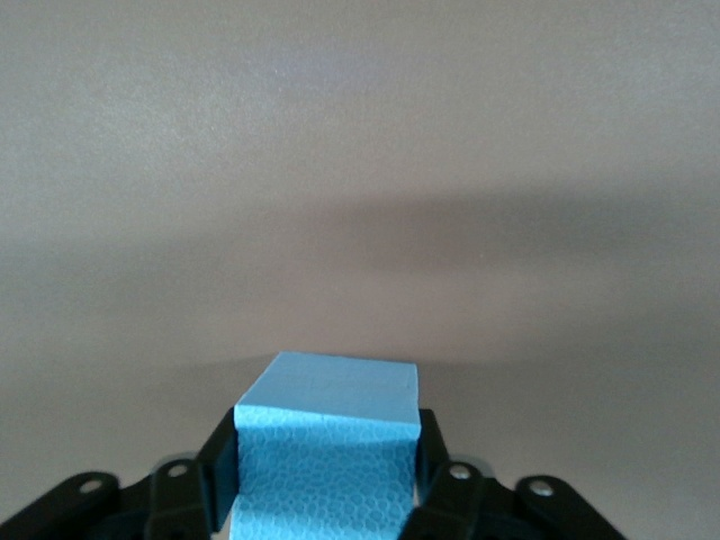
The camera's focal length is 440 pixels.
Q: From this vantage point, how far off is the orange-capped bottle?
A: Not in this picture
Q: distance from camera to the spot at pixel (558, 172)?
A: 16.9 cm
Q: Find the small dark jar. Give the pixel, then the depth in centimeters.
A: Small dark jar not visible
